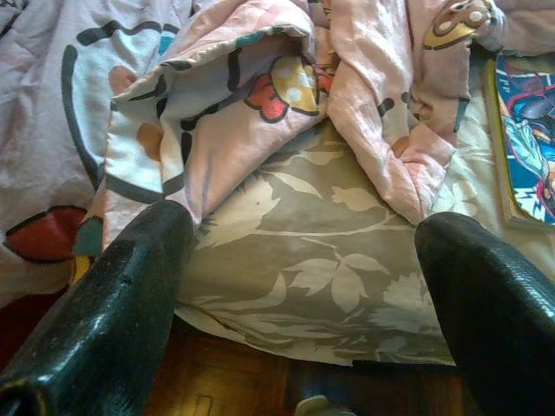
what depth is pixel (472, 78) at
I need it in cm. Roughly 37.6 cm.
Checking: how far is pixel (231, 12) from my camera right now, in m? Pixel (231, 12) sits about 0.293 m away.
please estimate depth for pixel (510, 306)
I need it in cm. About 6.3 cm from the camera.
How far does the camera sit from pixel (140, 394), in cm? I'd estimate 6.8 cm.
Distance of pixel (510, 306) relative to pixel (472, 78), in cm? Just about 38.7 cm.
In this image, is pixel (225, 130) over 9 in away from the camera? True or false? True
